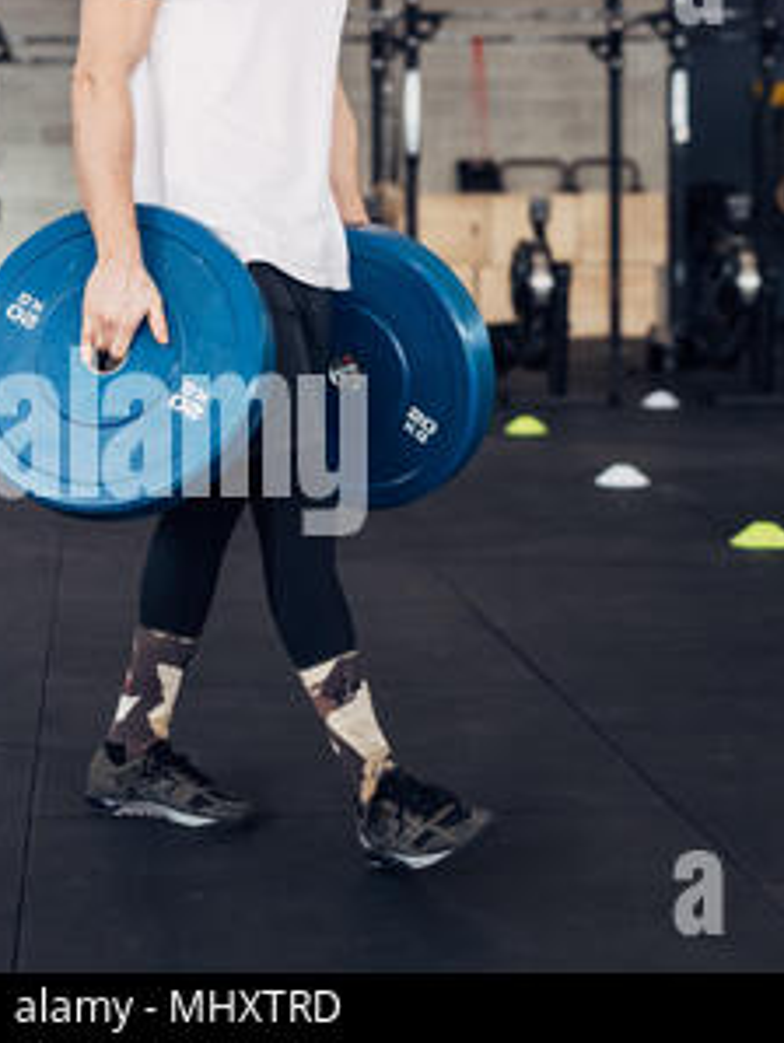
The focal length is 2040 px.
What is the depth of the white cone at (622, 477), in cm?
615.4
